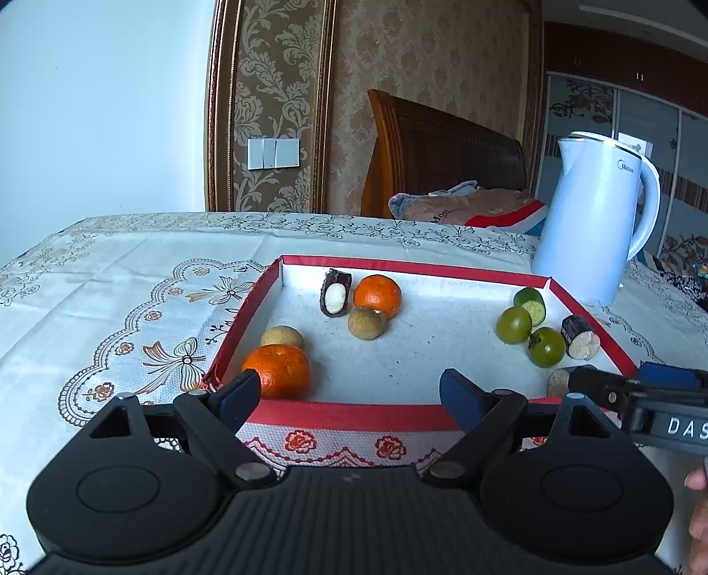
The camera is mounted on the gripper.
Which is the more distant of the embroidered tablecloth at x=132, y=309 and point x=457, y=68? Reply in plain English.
I'd go with point x=457, y=68.
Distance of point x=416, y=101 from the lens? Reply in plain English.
Approximately 51.2 inches.
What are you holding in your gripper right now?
Nothing
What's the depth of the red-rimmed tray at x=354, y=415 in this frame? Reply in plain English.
About 6.9 inches.
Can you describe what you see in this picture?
A white box with red edges holding oranges, small green fruits and other small round or dark items sits on a patterned tablecloth, with a light blue pitcher beside it and a wooden headboard behind.
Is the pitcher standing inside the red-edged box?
No, it is standing outside the box.
